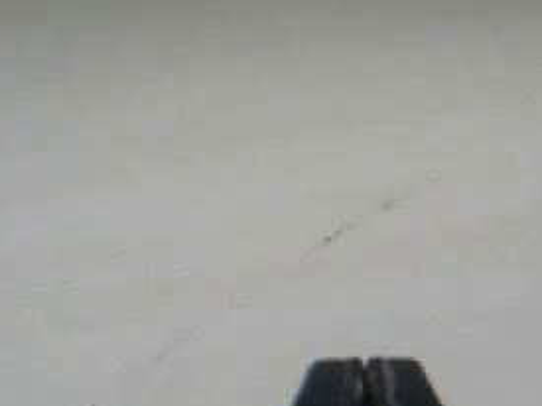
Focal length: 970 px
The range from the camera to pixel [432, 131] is 0.415 m.
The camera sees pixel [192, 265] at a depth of 0.377 m.
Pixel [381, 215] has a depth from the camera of 0.379 m.
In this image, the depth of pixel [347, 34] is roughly 0.490 m.
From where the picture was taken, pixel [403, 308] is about 0.340 m away.
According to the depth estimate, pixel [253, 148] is 0.429 m from the camera.
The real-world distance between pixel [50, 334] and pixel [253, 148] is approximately 0.121 m.
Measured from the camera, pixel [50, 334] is 0.363 m away.
